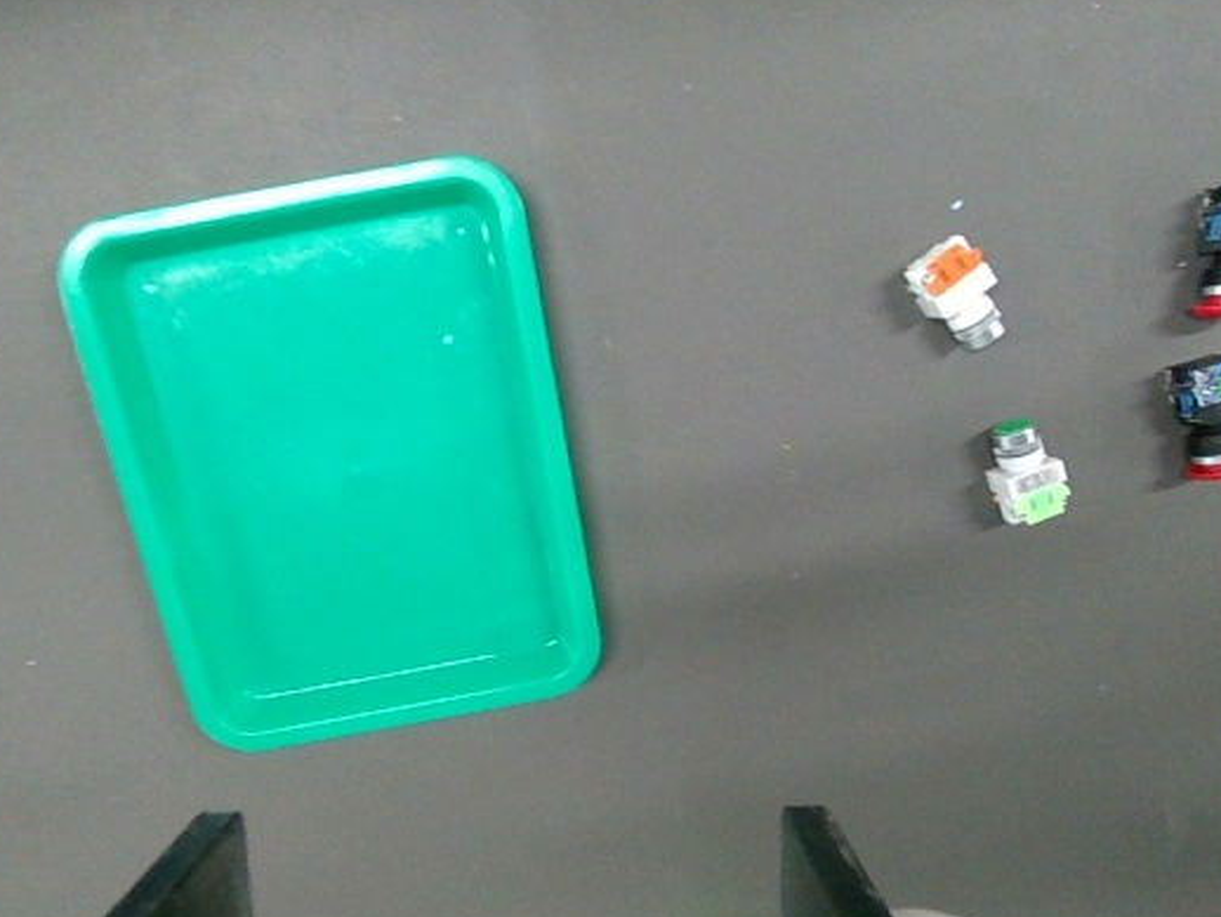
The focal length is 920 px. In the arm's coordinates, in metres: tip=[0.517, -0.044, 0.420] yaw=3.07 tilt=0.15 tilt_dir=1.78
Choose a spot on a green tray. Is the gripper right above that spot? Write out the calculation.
Green tray: pixel (319, 361)
Where the gripper would land: (531, 473)
Error right in the image ≈ -0.127 m
Error up in the image ≈ 0.070 m
Image right, in the arm's axes = (cos(yaw), sin(yaw)) = (cos(3.07), sin(3.07)) = (-0.997, 0.072)
Image up, in the arm's axes = (-sin(yaw), cos(yaw)) = (-0.072, -0.997)
Move = error right × image right + error up × image up = -0.127 × (-0.997, 0.072) + 0.070 × (-0.072, -0.997) = (0.122, -0.079) m
New position = tip + move = (0.517, -0.044) + (0.122, -0.079) = (0.639, -0.123) m
Distance to move = √(0.122² + (-0.079)²) = 0.145 m
Lined up (within 0.02 m)? 0.145 ≥ 0.02, so no
